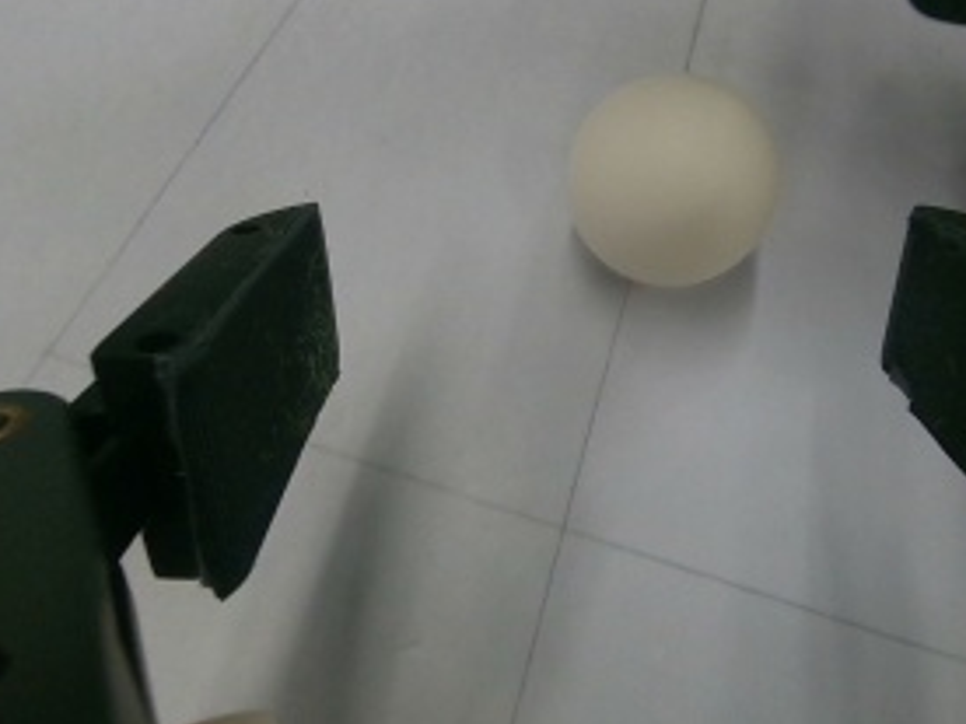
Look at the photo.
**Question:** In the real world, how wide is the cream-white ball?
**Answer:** 37 mm

